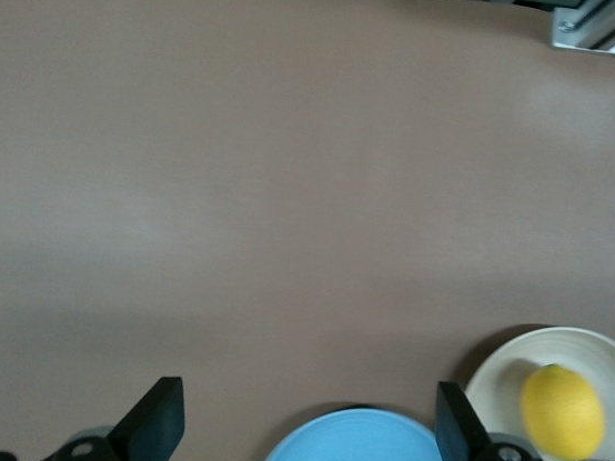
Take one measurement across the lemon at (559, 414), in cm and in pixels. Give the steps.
True size ≈ 6.6 cm
Endpoints: (526, 432), (597, 396)
Size in the image = √((597 − 526)² + (432 − 396)²) = 80 px
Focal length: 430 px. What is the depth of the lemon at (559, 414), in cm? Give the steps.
Depth = focal length × true size / size in the image = 430 × 6.6 / 80 = 35.5 cm
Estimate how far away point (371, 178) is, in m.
0.406
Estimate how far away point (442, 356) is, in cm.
40.3
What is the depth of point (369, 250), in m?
0.402
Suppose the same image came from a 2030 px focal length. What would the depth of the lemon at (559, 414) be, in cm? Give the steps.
Depth = focal length × true size / size in the image = 2030 × 6.6 / 80 = 167.5 cm
